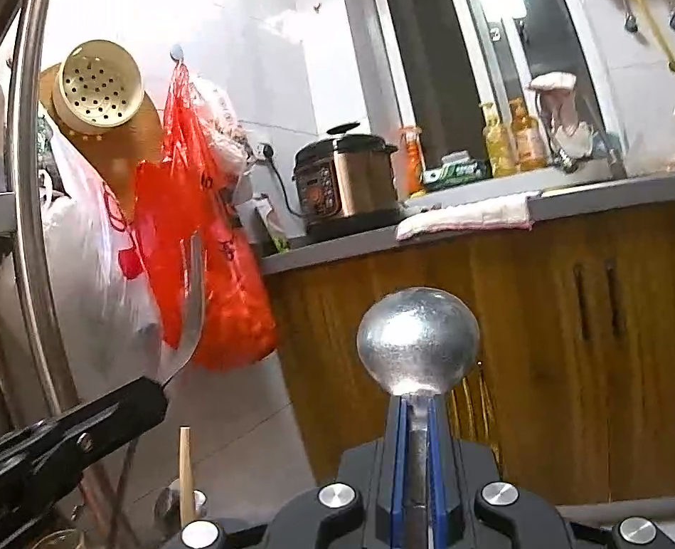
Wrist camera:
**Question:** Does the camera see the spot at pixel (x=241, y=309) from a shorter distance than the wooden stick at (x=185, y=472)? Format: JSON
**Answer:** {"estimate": false}

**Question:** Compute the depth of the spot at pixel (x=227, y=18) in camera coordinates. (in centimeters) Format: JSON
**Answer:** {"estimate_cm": 115.0}

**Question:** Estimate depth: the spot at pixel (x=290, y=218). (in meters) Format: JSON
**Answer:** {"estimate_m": 1.265}

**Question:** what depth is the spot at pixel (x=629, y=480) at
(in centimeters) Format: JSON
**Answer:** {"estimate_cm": 70.9}

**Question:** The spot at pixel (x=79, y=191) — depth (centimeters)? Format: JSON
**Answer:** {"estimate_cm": 55.8}

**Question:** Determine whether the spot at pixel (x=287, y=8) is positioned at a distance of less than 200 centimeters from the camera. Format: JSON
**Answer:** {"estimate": true}

